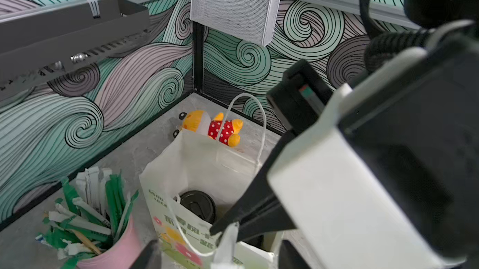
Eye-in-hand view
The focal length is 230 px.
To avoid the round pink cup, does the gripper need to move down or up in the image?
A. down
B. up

B

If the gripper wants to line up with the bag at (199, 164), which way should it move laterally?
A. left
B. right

A

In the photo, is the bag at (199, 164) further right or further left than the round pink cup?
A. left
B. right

B

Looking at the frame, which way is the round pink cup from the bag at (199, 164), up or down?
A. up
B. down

B

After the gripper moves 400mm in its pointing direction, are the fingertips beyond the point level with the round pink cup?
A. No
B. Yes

B

